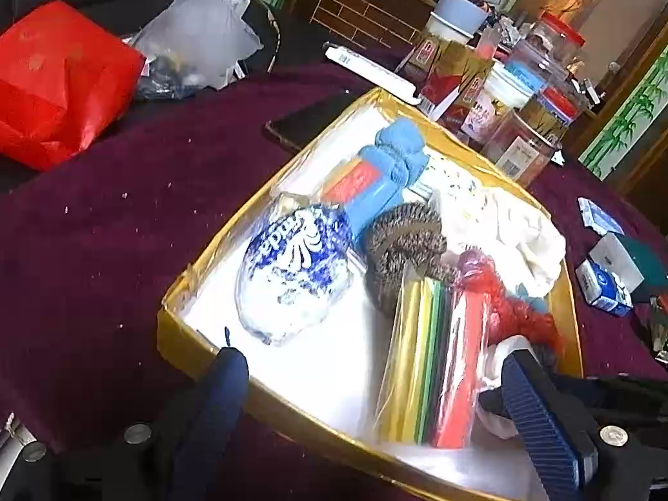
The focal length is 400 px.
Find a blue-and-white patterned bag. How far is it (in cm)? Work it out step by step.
Position in the image: (294, 272)
Edge pixels: (268, 224), (322, 318)
Apparent size = sqrt((322 - 268)^2 + (318 - 224)^2) = 108 px
Actual size: about 5.2 cm
Distance from the camera = focal length * actual size / apparent size = 400 * 5.2 / 108 = 19.3 cm
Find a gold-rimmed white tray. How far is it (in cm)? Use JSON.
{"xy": [175, 317], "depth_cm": 12.2}
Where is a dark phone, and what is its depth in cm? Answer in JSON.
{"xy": [304, 121], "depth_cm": 34.6}
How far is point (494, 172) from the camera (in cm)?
38.9
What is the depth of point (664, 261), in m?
0.718
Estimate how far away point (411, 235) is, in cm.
22.0
